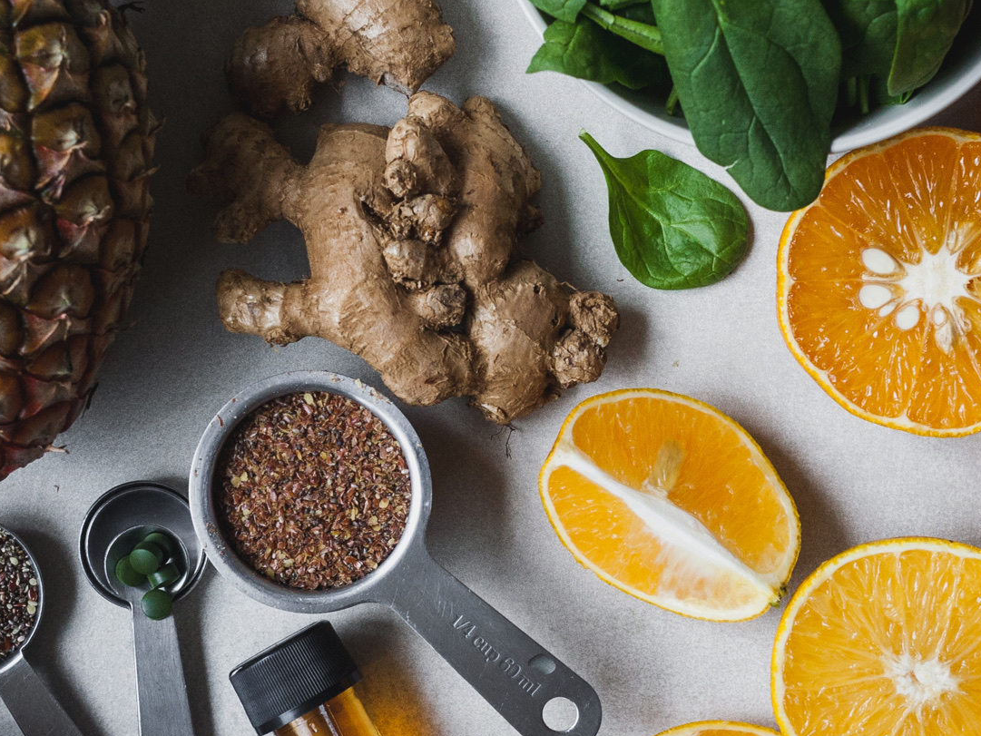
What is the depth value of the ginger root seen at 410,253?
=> around 38.3 cm
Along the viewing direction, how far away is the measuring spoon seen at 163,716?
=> around 41.4 cm
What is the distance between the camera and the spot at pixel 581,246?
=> around 42.0 cm
